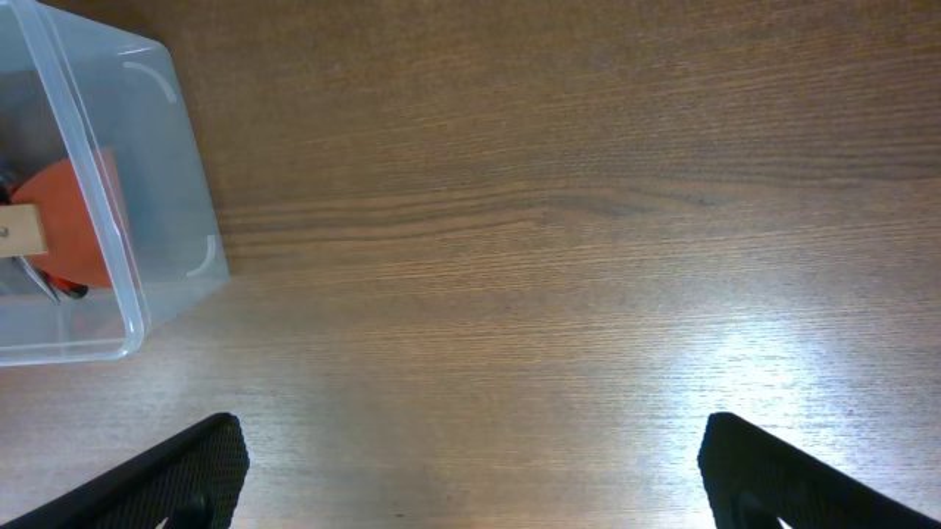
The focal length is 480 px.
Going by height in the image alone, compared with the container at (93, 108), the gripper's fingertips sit lower.
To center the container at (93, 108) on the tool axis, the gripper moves 7.4 inches to the left and 1.7 inches up.
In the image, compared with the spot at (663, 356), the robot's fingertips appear lower.
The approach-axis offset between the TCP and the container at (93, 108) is 6.9 inches.
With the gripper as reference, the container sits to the left.
